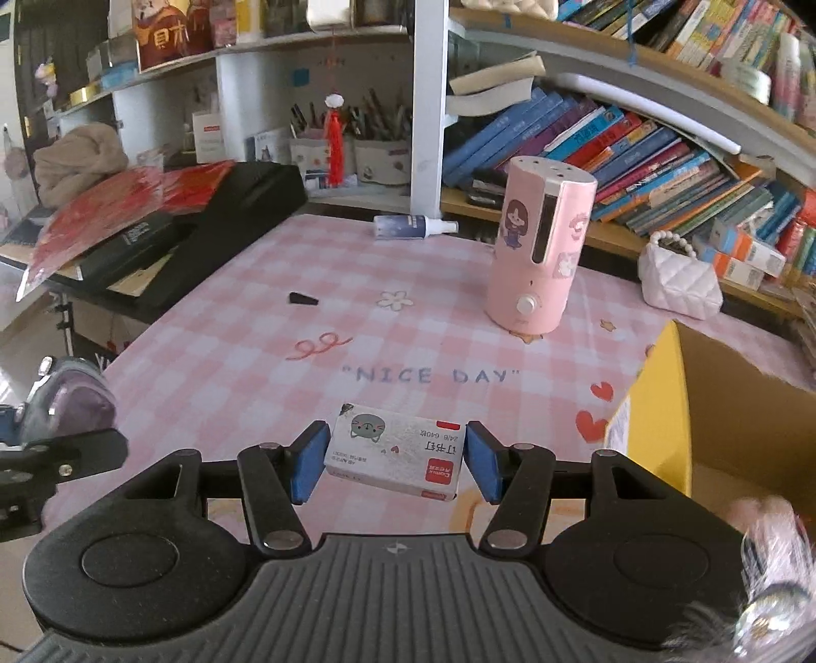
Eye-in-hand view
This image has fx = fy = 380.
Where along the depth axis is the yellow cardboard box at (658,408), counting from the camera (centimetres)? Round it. 18 cm
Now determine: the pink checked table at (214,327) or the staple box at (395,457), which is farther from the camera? The pink checked table
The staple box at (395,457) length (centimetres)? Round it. 5 cm
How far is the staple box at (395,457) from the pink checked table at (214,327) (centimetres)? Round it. 32 cm
